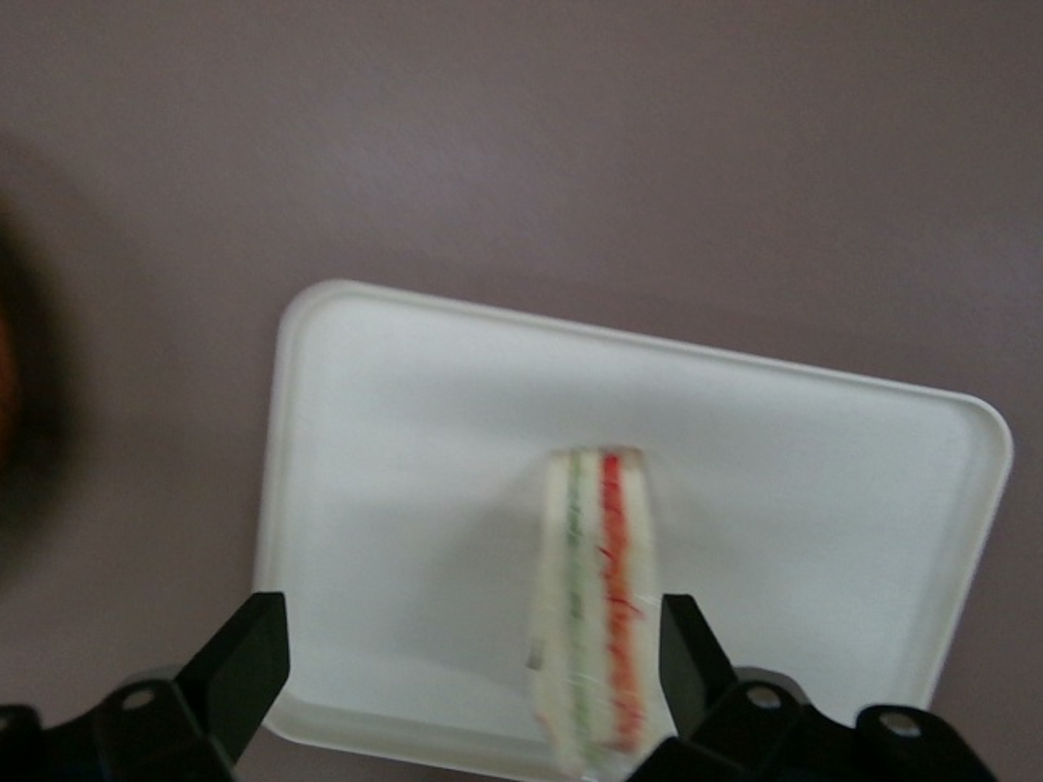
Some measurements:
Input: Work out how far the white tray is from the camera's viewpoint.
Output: About 34.1 centimeters.
